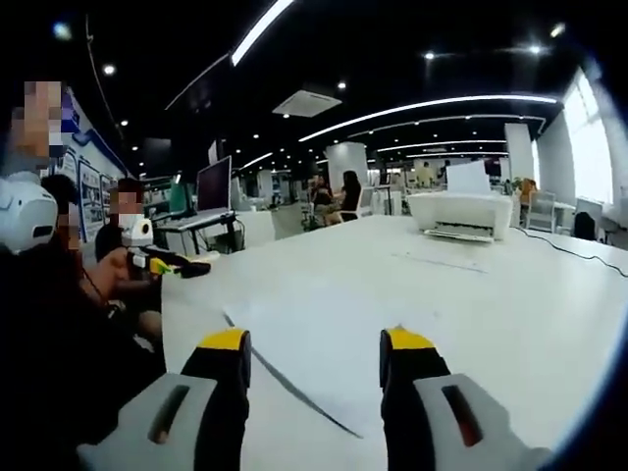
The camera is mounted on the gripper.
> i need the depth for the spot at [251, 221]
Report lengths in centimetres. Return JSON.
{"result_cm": 219.3}
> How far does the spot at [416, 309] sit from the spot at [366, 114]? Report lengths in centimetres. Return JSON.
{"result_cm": 487.2}
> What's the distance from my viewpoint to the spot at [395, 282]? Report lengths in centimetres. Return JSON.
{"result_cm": 39.1}
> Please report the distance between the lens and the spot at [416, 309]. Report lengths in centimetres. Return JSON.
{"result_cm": 28.6}
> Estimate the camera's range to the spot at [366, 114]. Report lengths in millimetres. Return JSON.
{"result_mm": 4019}
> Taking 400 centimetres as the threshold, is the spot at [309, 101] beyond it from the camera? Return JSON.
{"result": false}
